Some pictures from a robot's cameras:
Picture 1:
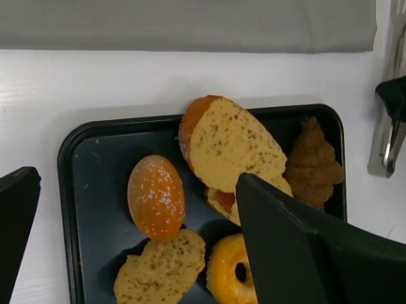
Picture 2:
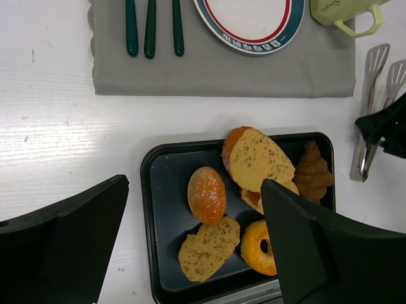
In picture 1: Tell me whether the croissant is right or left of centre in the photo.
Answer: right
